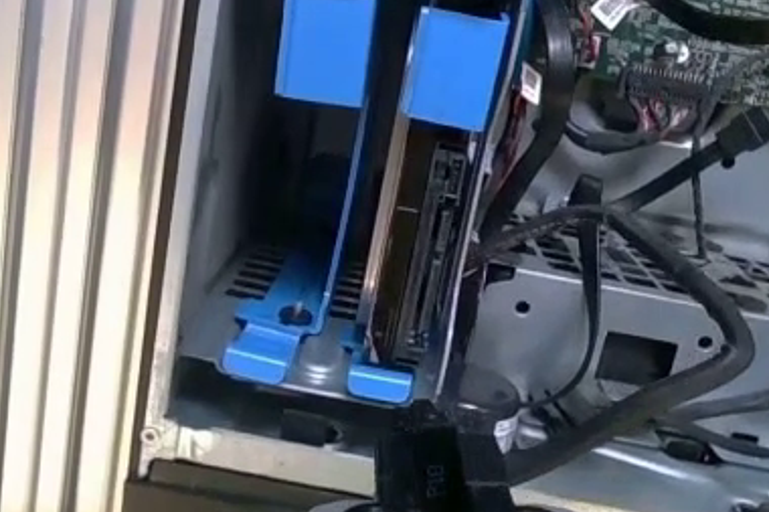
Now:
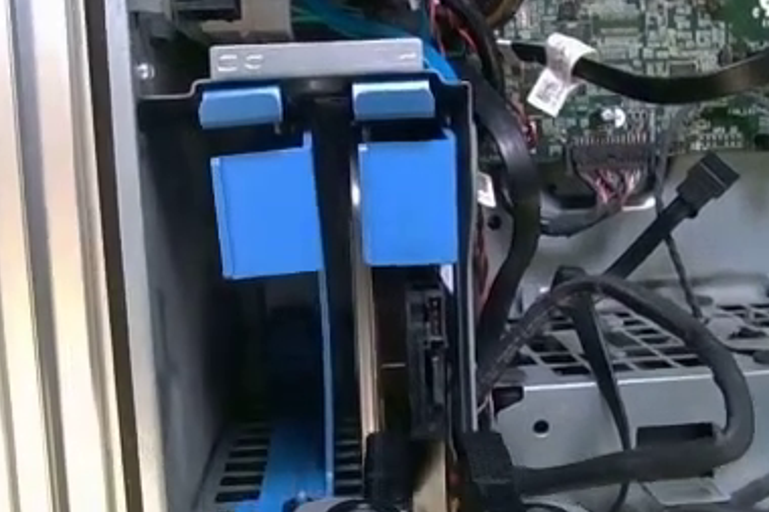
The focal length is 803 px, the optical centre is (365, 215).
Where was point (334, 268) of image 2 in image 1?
[375, 113]
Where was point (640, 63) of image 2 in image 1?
[718, 6]
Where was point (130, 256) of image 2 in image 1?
[199, 52]
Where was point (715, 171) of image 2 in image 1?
[756, 125]
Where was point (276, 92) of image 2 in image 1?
out of view
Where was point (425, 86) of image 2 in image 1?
out of view
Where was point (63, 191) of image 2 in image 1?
[152, 0]
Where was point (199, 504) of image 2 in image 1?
[211, 291]
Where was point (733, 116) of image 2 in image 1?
out of view
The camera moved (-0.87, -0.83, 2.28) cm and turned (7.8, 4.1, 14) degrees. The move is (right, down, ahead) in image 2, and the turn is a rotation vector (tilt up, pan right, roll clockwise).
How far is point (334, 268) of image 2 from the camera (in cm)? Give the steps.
Match in image 1: (375, 113)
Lens distortion: small
Corrected for the turn = (375, 113) rotated by (-7.8, -4.1, -14) degrees = (307, 229)
Shift in y = 229 - 268 = -39 px
Pixels from centre = 229 - 215 = 14 px
Depth = (focal length * move down - pixels from centre * move ahead) / shift = (803 * (-0.83) - 14 * 2.28) / (-39) = (-666.49 - 31.92) / (-39) = -698.41 / (-39) = 17.9 cm
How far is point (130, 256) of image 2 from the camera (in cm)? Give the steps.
Match in image 1: (199, 52)
Lens distortion: small
Corrected for the turn = (199, 52) rotated by (-7.8, -4.1, -14) degrees = (120, 212)
Shift in y = 212 - 256 = -44 px
Pixels from centre = 212 - 215 = -3 px
Depth = (focal length * move down - pixels from centre * move ahead) / shift = (803 * (-0.83) - (-3) * 2.28) / (-44) = (-666.49 - (-6.84)) / (-44) = -659.65 / (-44) = 15.0 cm
